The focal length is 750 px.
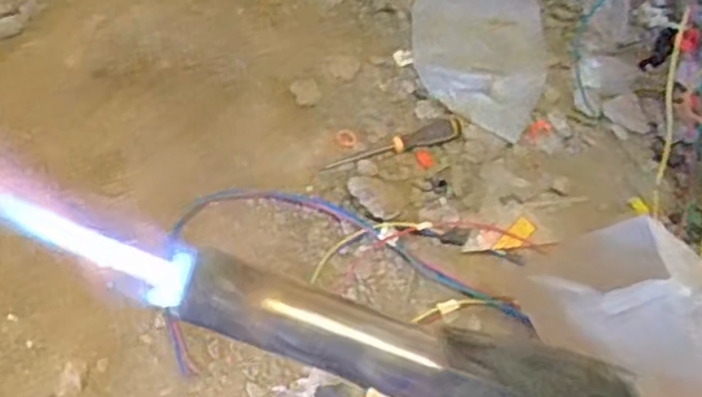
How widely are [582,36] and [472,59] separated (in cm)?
21.3

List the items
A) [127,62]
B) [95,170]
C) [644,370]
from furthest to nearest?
1. [127,62]
2. [95,170]
3. [644,370]

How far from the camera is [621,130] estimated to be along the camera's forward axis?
1.138m

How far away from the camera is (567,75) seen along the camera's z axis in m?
1.167

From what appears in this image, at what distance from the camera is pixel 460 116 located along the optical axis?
1.091 meters

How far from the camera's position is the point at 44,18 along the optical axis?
1.106 metres

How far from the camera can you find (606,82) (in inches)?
46.54

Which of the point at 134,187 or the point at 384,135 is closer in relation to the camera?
the point at 134,187

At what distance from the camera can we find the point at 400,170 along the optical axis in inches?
40.48

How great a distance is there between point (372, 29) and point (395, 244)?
39.4 cm

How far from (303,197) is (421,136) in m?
0.204

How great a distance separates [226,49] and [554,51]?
0.535 metres

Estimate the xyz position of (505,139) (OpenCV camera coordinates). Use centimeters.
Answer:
(22.3, -8.5, 108.5)

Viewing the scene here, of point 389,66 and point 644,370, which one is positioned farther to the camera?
point 389,66

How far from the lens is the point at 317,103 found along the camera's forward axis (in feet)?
3.483

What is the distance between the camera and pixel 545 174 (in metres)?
1.058

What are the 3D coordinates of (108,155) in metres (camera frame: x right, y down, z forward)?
(-0.300, -0.054, 0.908)

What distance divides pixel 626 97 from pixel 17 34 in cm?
92.6

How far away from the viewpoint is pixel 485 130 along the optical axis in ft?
3.556

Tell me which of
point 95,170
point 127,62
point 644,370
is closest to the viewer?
point 644,370

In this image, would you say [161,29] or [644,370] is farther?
[161,29]

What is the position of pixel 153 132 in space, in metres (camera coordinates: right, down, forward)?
(-0.251, -0.083, 0.936)

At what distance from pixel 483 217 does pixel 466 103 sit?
194mm
